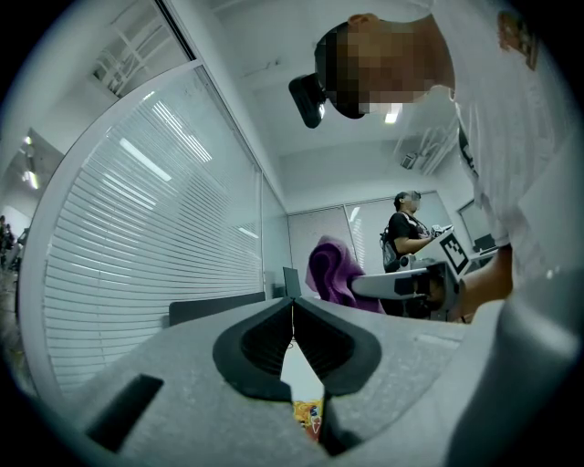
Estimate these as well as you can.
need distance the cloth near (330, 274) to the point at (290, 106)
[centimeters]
About 264.5 centimeters, straight-line.
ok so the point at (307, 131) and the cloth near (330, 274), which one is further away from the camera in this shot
The point at (307, 131).
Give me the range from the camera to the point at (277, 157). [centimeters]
Depth: 267.5 centimeters.
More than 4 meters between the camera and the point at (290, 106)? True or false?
False.
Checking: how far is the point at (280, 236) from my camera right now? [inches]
Depth: 78.1 inches.
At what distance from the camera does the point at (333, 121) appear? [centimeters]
It's 207.0 centimeters away.
